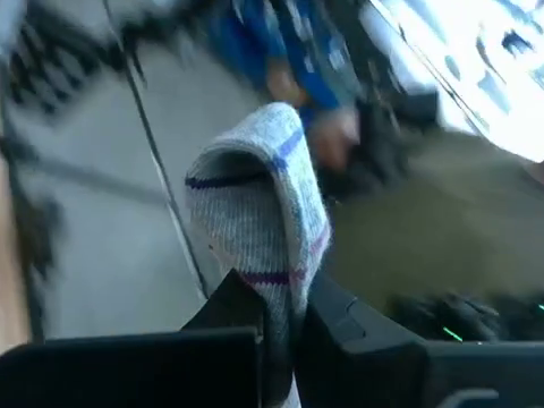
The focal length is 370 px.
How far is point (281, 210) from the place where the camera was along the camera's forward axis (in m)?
0.080

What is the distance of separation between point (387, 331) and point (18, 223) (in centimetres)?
43.8

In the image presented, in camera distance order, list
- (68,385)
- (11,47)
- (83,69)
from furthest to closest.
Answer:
(83,69) > (11,47) > (68,385)

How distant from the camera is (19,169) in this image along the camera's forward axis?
0.424 m

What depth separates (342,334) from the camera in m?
0.062

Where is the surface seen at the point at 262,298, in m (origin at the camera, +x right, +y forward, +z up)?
(-0.002, 0.075, -0.019)

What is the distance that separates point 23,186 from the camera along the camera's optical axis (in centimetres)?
41.6

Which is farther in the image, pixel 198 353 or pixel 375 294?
pixel 375 294

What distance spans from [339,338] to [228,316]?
2.0 centimetres

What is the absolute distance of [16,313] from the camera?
1.088 feet

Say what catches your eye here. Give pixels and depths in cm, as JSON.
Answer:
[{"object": "grey sock", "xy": [262, 215], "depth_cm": 8.1}]

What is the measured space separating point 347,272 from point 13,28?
0.645m

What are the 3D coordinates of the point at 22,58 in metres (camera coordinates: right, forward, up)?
(-0.452, 0.631, 0.264)

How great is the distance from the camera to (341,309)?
2.79 inches

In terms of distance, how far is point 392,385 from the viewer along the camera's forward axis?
43 mm

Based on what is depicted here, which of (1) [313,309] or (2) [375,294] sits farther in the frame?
(2) [375,294]

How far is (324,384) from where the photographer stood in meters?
0.067
